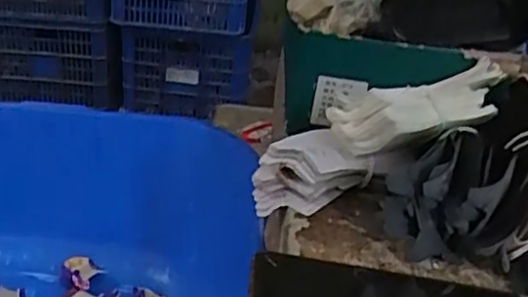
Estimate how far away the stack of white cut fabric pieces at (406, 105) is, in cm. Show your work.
Opposite edges: (330, 130), (506, 75)
Physical size: about 13.7 cm
Size in the image = sqrt((506 - 330)^2 + (130 - 75)^2) = 184 px
Focal length: about 640 px
Distance = focal length * physical size / size in the image = 640 * 13.7 / 184 = 47.7 cm
